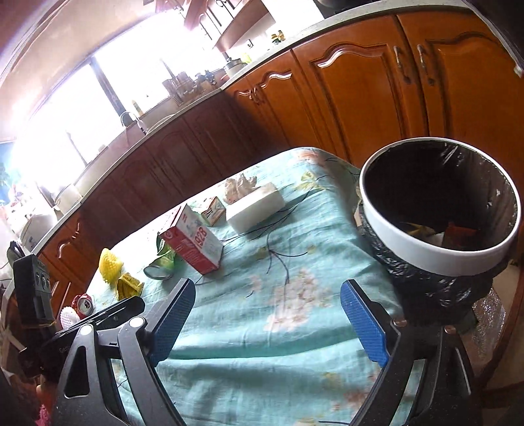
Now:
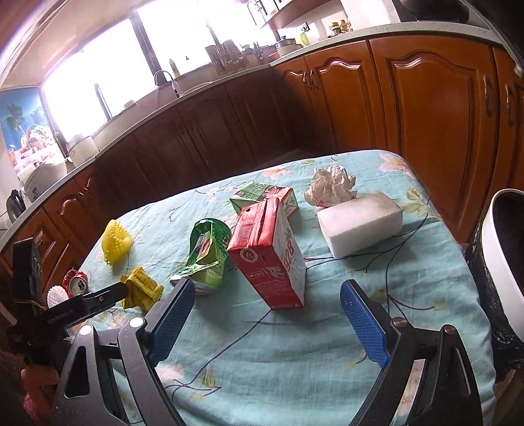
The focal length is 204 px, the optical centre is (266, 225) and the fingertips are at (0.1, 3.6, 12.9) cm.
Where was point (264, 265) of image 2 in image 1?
[178, 239]
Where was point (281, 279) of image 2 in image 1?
[192, 248]
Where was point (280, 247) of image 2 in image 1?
[190, 230]
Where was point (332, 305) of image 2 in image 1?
[234, 264]
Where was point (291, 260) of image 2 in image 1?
[205, 239]
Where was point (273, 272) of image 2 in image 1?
[187, 244]
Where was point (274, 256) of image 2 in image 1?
[181, 233]
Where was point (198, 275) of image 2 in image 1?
[157, 261]
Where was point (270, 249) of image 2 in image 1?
[176, 229]
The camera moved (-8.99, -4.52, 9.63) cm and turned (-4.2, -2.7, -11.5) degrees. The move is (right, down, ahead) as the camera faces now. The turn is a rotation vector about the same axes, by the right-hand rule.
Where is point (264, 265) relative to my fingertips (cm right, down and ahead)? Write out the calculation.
In image 1: (178, 239)
Lens distortion: too large to triangulate
Depth by eye ≈ 13.0 cm
Right of the camera = (x - centre x) · depth / focal length = (264 - 266) · 13.0 / 204 = -0.1 cm
Down from the camera = (y - centre y) · depth / focal length = (265 - 225) · 13.0 / 204 = 2.5 cm
Offset = (right, down, depth) - fingertips = (-0.1, 2.5, 13.0) - (0.1, 3.6, 12.9) = (-0.2, -1.1, 0.1) cm
Would closing now pinch that exact spot? maybe
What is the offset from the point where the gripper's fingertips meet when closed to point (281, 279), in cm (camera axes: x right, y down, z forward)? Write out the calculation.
In image 1: (192, 248)
Lens distortion: too large to triangulate
Depth by eye ≈ 13.8 cm
Right of the camera = (x - centre x) · depth / focal length = (281 - 266) · 13.8 / 204 = 1.0 cm
Down from the camera = (y - centre y) · depth / focal length = (279 - 225) · 13.8 / 204 = 3.7 cm
Offset = (right, down, depth) - fingertips = (1.0, 3.7, 13.8) - (0.1, 3.6, 12.9) = (0.9, 0.1, 0.9) cm
Would closing now pinch that exact spot? maybe
